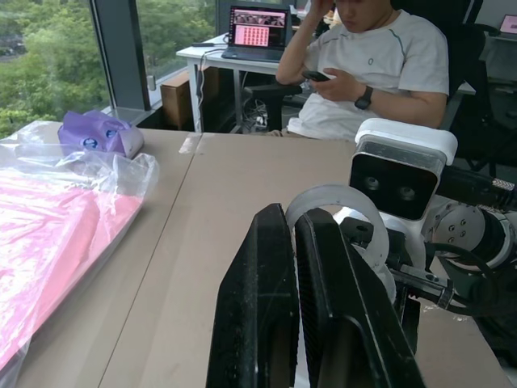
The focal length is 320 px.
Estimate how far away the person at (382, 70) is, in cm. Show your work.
Physical span ~ 56.4 cm
Edge pixels: (277, 70), (447, 70)
Apparent span = 447 - 277 = 170 px
Distance = focal length * physical span / apparent span = 320 * 56.4 / 170 = 106.2 cm
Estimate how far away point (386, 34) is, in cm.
96.6
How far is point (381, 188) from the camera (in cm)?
16.3
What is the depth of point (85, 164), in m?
0.477
